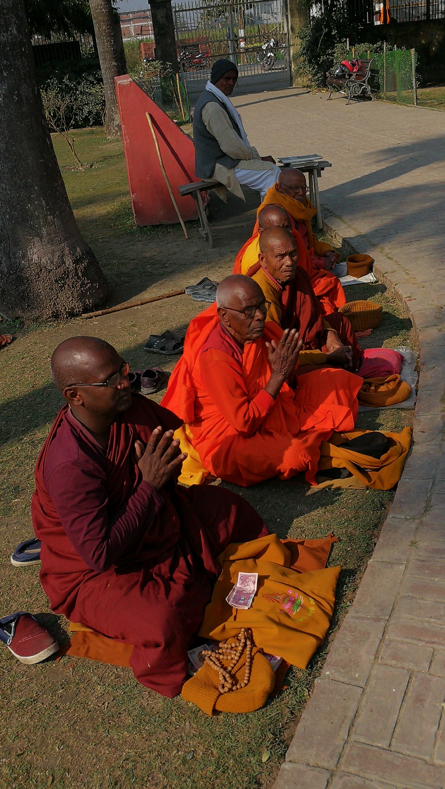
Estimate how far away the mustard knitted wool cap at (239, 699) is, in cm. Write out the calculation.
Endpoints: (183, 698), (274, 674)
Actual span ≈ 36.1 cm
Apparent span = √((274 − 183)² + (698 − 674)²) = 94 px
Focal length ≈ 670 px
Distance = focal length × actual span / apparent span = 670 × 36.1 / 94 = 257.3 cm
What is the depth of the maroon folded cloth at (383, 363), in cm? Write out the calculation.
Endpoints: (362, 363), (402, 360)
Actual span ≈ 29.4 cm
Apparent span = √((402 − 362)² + (363 − 360)²) = 40 px
Distance = focal length × actual span / apparent span = 670 × 29.4 / 40 = 492.4 cm
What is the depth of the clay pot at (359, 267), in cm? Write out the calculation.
Endpoints: (345, 261), (373, 261)
Actual span ≈ 27.3 cm
Apparent span = 373 − 345 = 28 px
Distance = focal length × actual span / apparent span = 670 × 27.3 / 28 = 653.2 cm
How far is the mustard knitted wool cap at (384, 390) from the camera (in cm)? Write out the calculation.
Endpoints: (357, 395), (410, 387)
Actual span ≈ 36.1 cm
Apparent span = √((410 − 357)² + (395 − 387)²) = 54 px
Distance = focal length × actual span / apparent span = 670 × 36.1 / 54 = 447.9 cm
